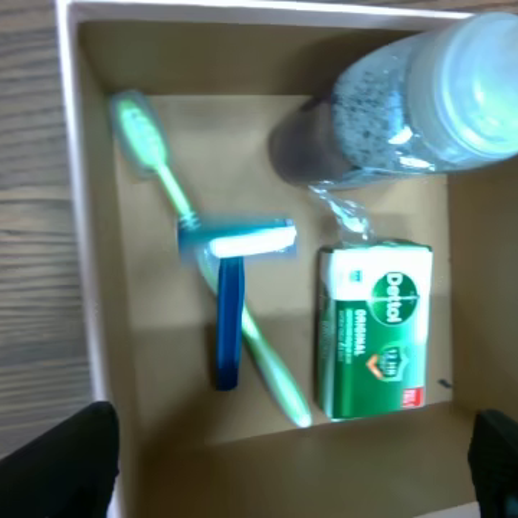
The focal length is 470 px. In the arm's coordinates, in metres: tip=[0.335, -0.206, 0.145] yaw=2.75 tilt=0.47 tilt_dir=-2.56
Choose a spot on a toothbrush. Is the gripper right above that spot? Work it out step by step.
Toothbrush: pixel (134, 121)
Where the gripper would land: (215, 307)
Error right in the image ≈ -0.038 m
Error up in the image ≈ 0.088 m
Image right, in the arm's axes = (cos(yaw), sin(yaw)) = (cos(2.75), sin(2.75)) = (-0.924, 0.382)
Image up, in the arm's axes = (-sin(yaw), cos(yaw)) = (-0.382, -0.924)
Move = error right × image right + error up × image up = -0.038 × (-0.924, 0.382) + 0.088 × (-0.382, -0.924) = (0.001, -0.096) m
Goal = tip + move = (0.335, -0.206) + (0.001, -0.096) = (0.336, -0.302) m
Distance to move = √(0.001² + (-0.096)²) = 0.096 m
Lined up (within 0.02 m)? 0.096 ≥ 0.02, so no
